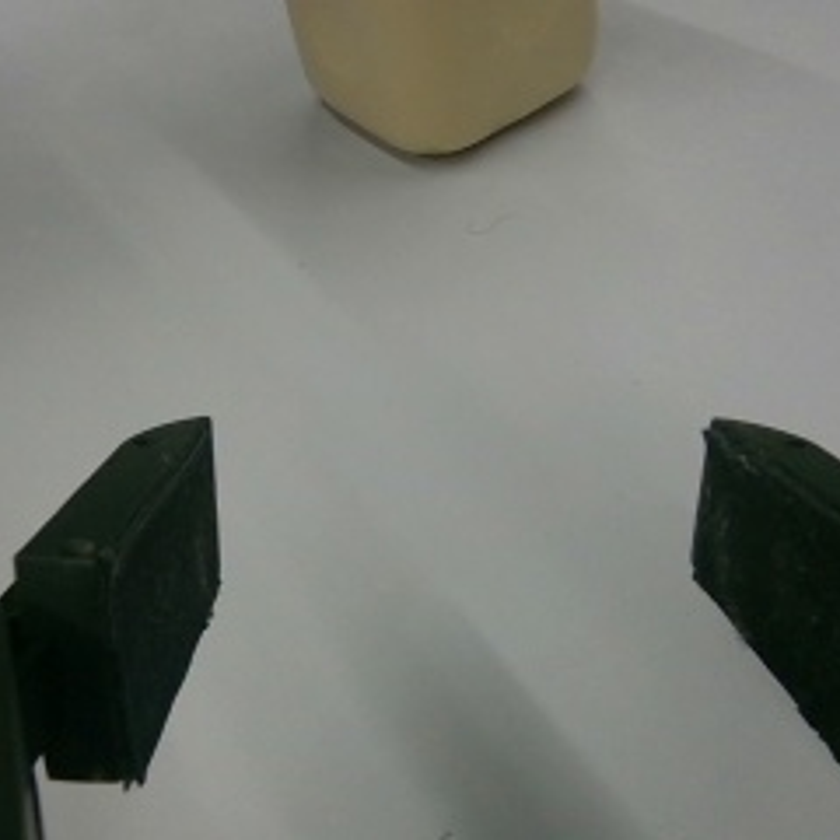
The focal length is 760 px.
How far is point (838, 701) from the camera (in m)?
0.073
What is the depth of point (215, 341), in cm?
21.4
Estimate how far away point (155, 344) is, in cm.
21.7
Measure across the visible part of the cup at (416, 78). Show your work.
Real size ≈ 9.2 cm
Opposite edges: (309, 78), (582, 78)
Size in pixels = 582 − 309 = 273 px
